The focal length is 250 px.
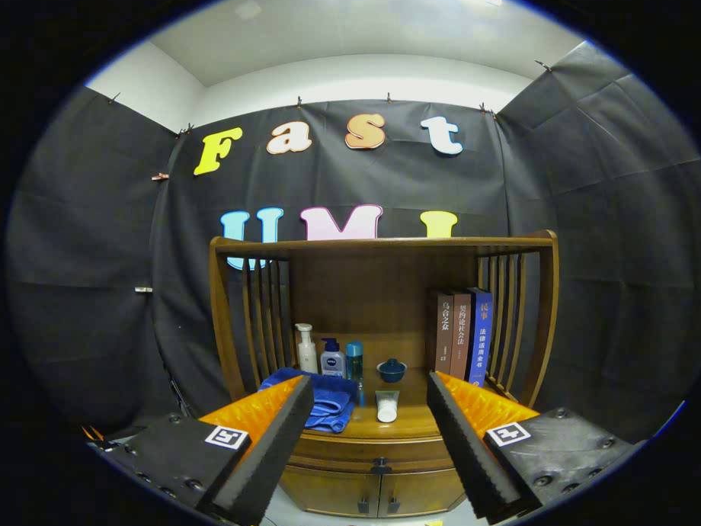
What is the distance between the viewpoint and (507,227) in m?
0.983

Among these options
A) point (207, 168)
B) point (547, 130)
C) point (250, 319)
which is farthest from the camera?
point (207, 168)

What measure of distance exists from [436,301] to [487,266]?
0.769 ft

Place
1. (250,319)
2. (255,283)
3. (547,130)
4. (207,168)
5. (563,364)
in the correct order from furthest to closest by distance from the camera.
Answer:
(207,168) → (547,130) → (563,364) → (255,283) → (250,319)

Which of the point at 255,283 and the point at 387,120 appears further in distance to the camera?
the point at 387,120

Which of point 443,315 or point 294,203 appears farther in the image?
point 294,203

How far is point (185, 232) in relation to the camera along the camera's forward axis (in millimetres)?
1050

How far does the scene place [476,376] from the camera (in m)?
0.453

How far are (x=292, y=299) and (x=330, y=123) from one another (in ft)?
3.555

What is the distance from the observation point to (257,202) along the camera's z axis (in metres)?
1.082

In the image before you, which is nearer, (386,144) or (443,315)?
(443,315)

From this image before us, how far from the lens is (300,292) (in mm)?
687

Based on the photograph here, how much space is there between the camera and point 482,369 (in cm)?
45.2

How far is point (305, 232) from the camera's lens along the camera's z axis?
1051 mm

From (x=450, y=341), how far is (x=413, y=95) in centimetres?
159.9

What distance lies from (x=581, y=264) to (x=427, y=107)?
4.094 ft

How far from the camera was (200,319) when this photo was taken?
103.6 centimetres

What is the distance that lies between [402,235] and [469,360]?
66.1 centimetres

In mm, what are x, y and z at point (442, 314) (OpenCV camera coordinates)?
(189, 121, 481)

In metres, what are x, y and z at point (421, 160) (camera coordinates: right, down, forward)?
(0.332, -0.570, 1.074)

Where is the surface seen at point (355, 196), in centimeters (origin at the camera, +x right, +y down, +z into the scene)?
(1.8, -33.5, 105.9)

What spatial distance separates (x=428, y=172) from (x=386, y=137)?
31.3cm

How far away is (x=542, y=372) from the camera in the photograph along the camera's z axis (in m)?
0.278
